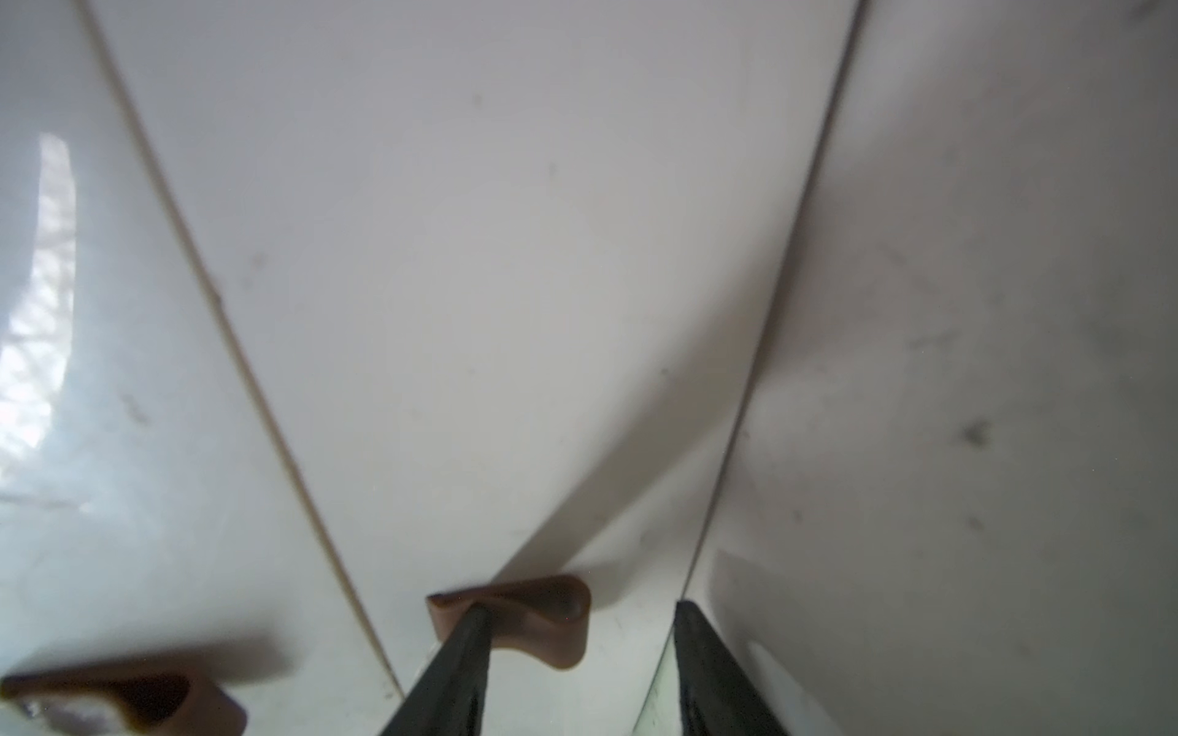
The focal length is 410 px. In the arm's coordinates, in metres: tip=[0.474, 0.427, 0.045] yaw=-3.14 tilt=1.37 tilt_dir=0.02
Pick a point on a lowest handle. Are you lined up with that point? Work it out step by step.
Lowest handle: at (549, 619)
Where the gripper would land if lowered vertically: (581, 619)
Gap right in the image ≈ 0.000 m
Gap up in the image ≈ 0.002 m
Image right, in the arm's axes = (cos(yaw), sin(yaw)) = (cos(-3.14), sin(-3.14)) = (-1.000, -0.002)
Image up, in the arm's axes = (-sin(yaw), cos(yaw)) = (0.002, -1.000)
Move = gap right × image right + gap up × image up = 0.000 × (-1.000, -0.002) + 0.002 × (0.002, -1.000) = (0.000, -0.002) m
Goal = tip + move = (0.474, 0.427) + (0.000, -0.002) = (0.474, 0.425) m
Distance to move = √(0.000² + (-0.002)²) = 0.002 m
Lined up (within 0.02 m)? 0.002 < 0.02, so yes
